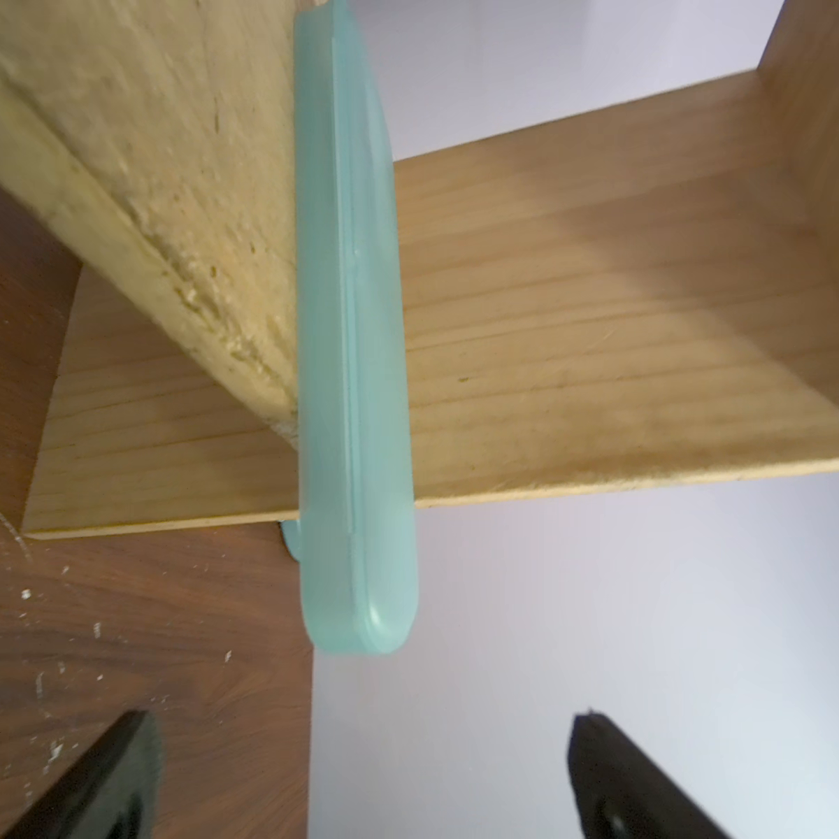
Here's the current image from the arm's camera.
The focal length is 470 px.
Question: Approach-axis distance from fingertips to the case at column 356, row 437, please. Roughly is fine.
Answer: The case at column 356, row 437: 6 centimeters.

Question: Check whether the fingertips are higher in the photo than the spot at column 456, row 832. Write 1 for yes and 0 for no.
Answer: 1.

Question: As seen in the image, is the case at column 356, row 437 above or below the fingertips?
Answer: The case at column 356, row 437 appears above the fingertips in the image.

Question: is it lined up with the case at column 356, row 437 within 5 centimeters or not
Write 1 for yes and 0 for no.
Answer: 1

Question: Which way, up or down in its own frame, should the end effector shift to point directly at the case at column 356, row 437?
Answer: It's up.

